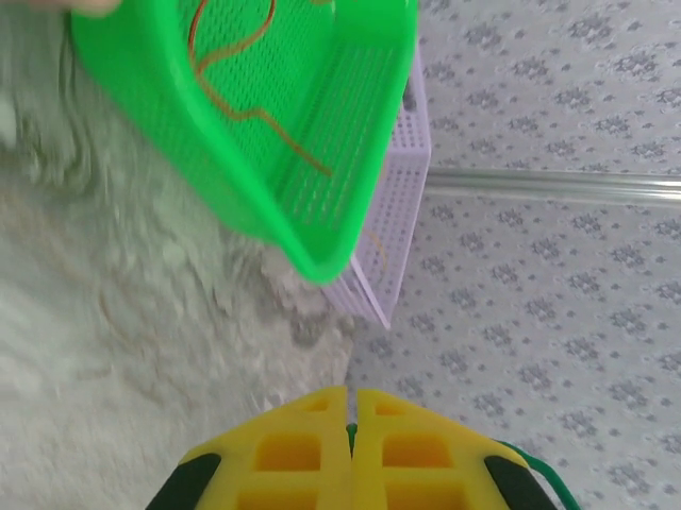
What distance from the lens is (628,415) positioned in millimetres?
611

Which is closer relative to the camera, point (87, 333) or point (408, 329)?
point (87, 333)

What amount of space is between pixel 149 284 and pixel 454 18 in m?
0.513

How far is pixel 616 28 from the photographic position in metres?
0.512

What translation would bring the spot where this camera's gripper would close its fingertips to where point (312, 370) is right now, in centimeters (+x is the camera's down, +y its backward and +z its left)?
(11.8, -46.3, 4.6)

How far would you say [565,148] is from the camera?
0.716 m

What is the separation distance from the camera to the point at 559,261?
737 mm

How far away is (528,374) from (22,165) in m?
0.696

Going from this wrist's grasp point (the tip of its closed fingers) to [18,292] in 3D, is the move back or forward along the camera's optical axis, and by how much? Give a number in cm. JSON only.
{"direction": "forward", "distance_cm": 11.2}

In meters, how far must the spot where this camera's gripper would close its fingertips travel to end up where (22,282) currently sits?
0.199

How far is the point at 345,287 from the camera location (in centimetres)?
50.1

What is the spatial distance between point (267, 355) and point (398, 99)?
0.997ft

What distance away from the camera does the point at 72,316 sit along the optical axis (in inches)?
9.17

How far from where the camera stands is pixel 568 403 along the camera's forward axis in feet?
2.097

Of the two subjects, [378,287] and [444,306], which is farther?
[444,306]

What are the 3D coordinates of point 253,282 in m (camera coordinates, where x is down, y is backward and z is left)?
(0.025, -0.401, 0.088)

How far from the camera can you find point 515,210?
80.2 centimetres

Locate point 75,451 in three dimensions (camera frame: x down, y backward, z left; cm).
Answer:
(11.5, -24.3, 15.9)

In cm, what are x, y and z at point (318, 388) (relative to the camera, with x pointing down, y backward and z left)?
(18.6, -58.3, 3.8)

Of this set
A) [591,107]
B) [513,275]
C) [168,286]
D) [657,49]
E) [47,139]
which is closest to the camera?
[47,139]

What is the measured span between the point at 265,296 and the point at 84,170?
0.223 metres

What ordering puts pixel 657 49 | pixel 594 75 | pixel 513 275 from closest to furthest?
pixel 657 49, pixel 594 75, pixel 513 275

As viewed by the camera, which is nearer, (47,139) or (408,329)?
(47,139)

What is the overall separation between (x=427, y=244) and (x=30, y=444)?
696mm

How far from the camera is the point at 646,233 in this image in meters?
0.717

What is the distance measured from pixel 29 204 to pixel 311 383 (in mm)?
418

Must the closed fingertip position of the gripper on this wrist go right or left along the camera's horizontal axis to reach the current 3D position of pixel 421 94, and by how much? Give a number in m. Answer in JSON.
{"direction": "right", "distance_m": 0.112}
